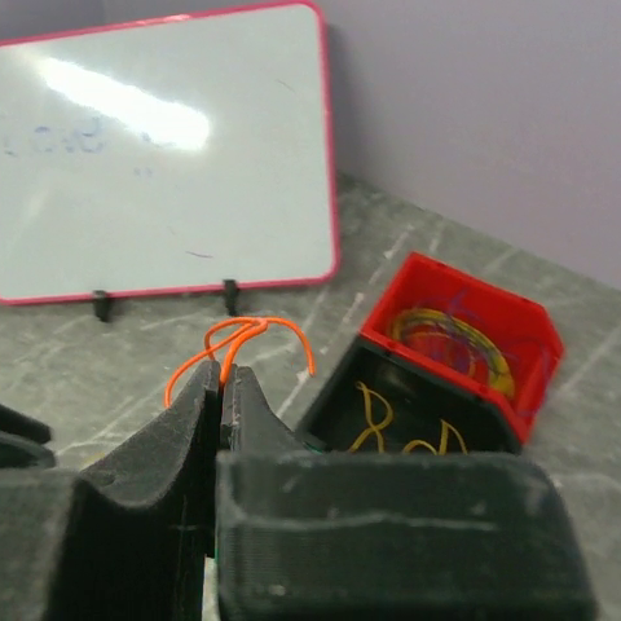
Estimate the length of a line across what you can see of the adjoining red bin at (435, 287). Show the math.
True size: about 17.9 cm
Edge pixels: (392, 282), (548, 384)
Size in pixels = sqrt((548 - 392)^2 + (384 - 282)^2) = 186 px
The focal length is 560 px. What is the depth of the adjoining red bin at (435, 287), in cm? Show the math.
Distance = focal length * true size / size in pixels = 560 * 17.9 / 186 = 53.9 cm
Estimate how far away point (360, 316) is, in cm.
64.3
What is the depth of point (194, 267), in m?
0.637
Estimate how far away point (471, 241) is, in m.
0.690
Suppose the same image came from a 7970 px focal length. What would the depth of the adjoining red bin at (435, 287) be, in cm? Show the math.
Distance = focal length * true size / size in pixels = 7970 * 17.9 / 186 = 767.0 cm
